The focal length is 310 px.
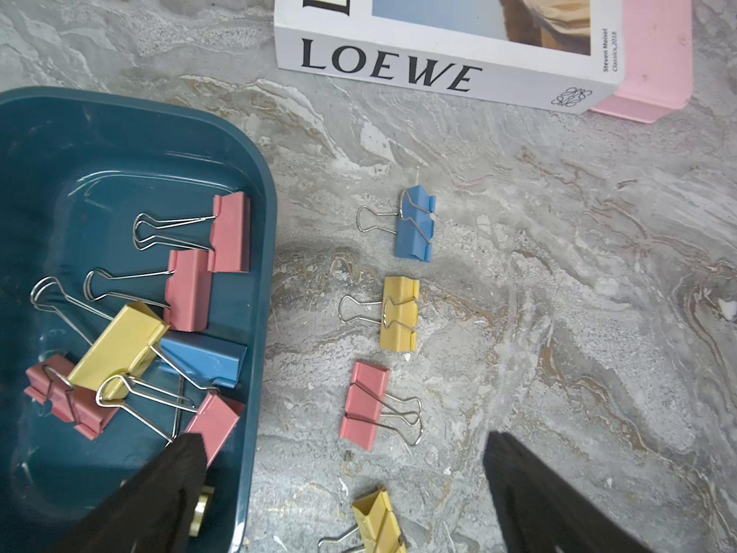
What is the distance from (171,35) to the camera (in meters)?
0.23

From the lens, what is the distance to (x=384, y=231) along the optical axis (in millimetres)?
249

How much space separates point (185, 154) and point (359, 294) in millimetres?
153

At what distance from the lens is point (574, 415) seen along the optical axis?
0.895 ft

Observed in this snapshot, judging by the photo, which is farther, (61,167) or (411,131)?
(411,131)

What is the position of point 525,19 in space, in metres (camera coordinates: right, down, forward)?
(0.120, -0.184, 0.244)

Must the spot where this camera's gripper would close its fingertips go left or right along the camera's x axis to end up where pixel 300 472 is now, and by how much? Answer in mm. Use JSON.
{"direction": "left", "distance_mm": 44}

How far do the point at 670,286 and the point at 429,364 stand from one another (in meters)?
0.24

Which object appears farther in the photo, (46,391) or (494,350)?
(494,350)

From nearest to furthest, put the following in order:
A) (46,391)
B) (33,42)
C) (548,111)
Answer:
(46,391), (33,42), (548,111)

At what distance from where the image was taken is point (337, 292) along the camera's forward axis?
23.8 cm

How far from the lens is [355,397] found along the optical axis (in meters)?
0.23

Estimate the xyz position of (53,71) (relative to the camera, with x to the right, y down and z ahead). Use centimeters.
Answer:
(-22.9, -13.9, 20.6)

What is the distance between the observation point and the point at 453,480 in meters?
0.25

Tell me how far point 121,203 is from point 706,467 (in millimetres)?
522

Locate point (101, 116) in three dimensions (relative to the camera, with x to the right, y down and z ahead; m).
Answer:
(-0.151, -0.085, 0.164)

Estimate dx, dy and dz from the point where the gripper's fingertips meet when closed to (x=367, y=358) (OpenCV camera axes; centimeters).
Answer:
(0.5, 0.9, 14.3)

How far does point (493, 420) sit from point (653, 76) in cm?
30.3

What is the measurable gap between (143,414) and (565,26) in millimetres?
410

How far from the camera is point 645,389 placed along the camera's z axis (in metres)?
0.29

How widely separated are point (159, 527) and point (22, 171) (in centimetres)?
21.4

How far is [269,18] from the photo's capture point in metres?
0.24

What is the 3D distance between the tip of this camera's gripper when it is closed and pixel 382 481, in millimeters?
168

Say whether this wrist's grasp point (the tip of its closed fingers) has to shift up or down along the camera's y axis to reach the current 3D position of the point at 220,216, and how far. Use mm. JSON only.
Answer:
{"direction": "up", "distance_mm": 88}

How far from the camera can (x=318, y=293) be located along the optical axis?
0.23 m

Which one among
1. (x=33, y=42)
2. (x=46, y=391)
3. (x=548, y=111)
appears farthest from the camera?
(x=548, y=111)

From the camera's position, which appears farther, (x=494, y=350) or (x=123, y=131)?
(x=494, y=350)
